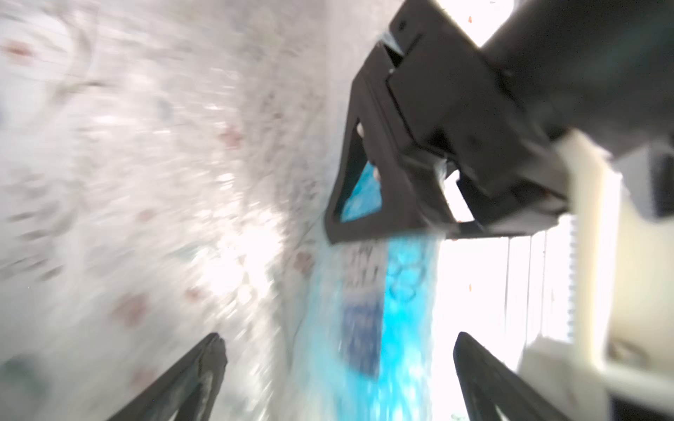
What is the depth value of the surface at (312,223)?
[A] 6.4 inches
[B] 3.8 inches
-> [A] 6.4 inches
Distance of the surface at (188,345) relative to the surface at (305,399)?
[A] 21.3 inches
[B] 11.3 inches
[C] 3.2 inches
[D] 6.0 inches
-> [C] 3.2 inches
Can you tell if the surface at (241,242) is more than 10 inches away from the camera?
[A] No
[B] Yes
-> [A] No
